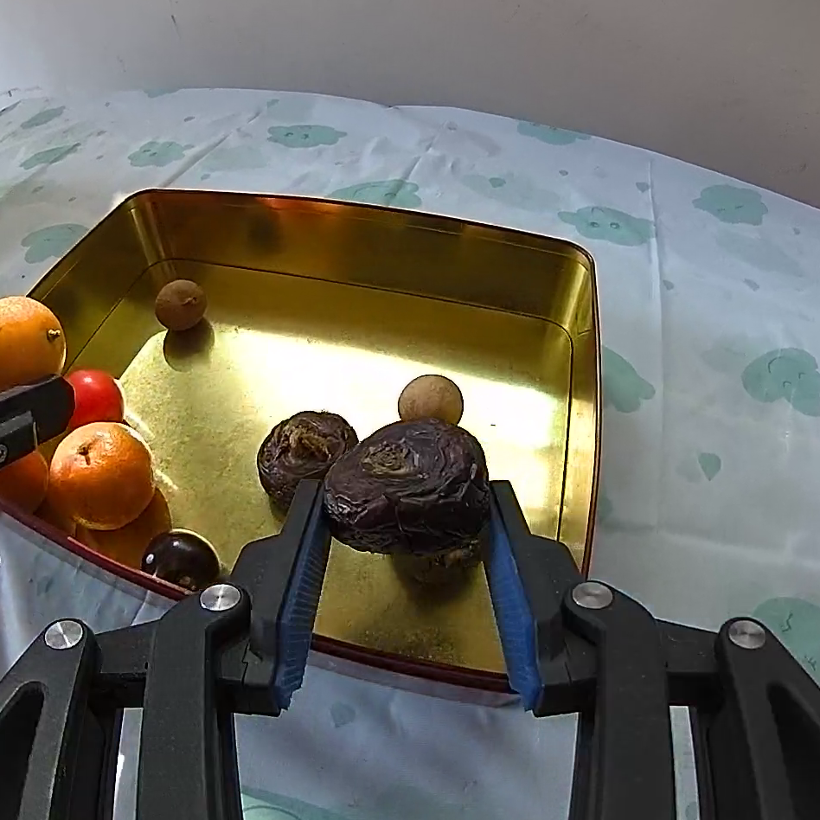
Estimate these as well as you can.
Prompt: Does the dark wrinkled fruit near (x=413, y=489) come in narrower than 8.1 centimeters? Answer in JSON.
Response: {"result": true}

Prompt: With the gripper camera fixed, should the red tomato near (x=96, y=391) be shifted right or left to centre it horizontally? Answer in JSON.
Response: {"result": "right"}

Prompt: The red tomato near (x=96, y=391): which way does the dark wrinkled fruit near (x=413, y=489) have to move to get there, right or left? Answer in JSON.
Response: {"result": "left"}

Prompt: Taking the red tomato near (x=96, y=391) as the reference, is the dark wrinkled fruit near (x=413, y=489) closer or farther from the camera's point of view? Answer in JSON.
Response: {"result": "closer"}

